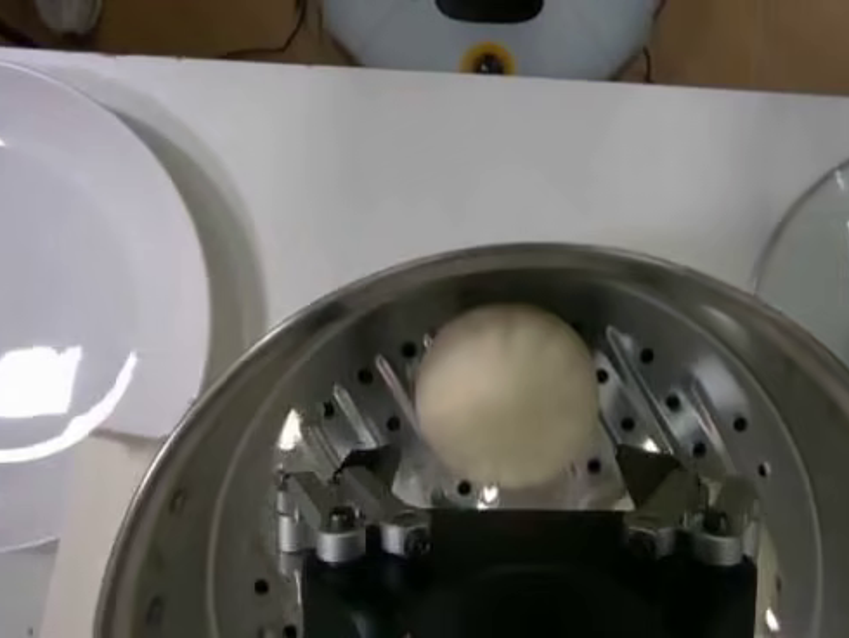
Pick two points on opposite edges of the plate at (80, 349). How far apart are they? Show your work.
True span ≈ 26.1 cm
Edges: (65, 87), (65, 481)
Apparent span = 481 - 87 = 394 px
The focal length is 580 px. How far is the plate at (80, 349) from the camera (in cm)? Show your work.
Distance = focal length · true span / apparent span = 580 · 26.1 / 394 = 38.4 cm
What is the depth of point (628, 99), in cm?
40.4
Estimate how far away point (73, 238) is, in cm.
38.8
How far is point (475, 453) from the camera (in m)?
0.22
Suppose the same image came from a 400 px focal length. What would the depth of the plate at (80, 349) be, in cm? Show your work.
Distance = focal length · true span / apparent span = 400 · 26.1 / 394 = 26.5 cm
